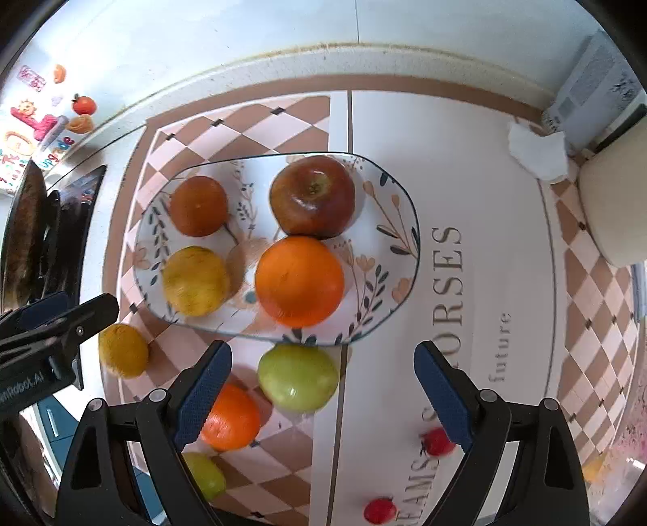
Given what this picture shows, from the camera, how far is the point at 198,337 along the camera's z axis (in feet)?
0.719

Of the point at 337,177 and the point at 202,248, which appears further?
the point at 202,248

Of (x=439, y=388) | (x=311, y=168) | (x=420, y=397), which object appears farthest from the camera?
(x=420, y=397)

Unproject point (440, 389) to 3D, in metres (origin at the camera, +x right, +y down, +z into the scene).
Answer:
(0.046, 0.044, 0.082)

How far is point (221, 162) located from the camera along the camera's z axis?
210 millimetres

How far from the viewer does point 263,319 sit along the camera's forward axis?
0.195 m

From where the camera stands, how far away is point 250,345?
0.211 meters

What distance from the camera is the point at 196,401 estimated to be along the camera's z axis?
2.98 inches

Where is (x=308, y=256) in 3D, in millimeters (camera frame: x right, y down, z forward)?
(-8, -12, 157)

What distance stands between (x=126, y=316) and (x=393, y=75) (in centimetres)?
44.9

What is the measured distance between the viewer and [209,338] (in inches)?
8.57

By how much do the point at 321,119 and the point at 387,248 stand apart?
0.528ft

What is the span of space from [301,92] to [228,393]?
12.94 inches

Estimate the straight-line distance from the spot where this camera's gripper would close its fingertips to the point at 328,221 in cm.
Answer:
8.1

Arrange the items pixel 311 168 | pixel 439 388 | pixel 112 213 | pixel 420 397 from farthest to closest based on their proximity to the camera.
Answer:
pixel 112 213
pixel 420 397
pixel 311 168
pixel 439 388

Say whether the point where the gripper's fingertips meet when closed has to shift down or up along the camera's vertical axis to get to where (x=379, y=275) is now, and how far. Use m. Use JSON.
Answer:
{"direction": "up", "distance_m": 0.036}

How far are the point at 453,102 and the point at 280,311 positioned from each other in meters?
0.303

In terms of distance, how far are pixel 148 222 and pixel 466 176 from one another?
0.335 meters

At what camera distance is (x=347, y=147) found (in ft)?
0.734

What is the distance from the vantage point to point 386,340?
19.6 cm

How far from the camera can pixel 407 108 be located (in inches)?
8.73

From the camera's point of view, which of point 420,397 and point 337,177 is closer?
point 337,177

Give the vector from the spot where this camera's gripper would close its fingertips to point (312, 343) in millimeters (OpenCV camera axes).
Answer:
(-8, 13, 46)

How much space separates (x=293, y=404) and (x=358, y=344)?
7.3 cm

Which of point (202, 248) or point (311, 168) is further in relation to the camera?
point (202, 248)

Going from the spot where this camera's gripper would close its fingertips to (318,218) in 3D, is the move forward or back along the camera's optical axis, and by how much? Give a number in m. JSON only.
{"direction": "forward", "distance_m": 0.033}

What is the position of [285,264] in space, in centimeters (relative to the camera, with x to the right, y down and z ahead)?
(-2.3, -0.7, 15.5)
